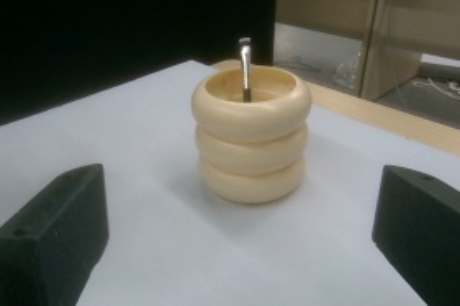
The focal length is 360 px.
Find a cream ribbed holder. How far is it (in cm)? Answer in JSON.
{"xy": [252, 135], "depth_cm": 27.9}
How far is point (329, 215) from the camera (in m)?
0.308
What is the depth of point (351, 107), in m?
0.513
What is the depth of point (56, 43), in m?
0.833
